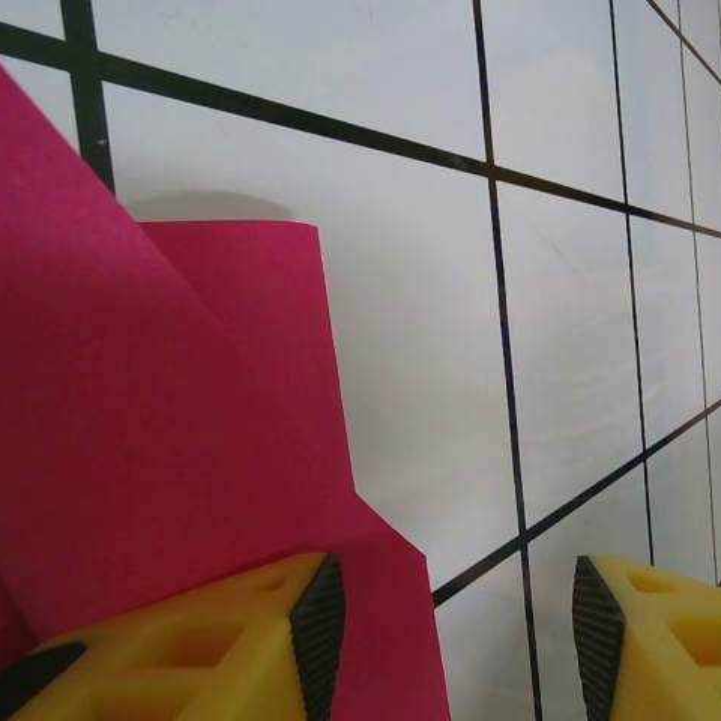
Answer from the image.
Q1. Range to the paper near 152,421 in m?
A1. 0.076

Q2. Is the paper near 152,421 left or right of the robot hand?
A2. left

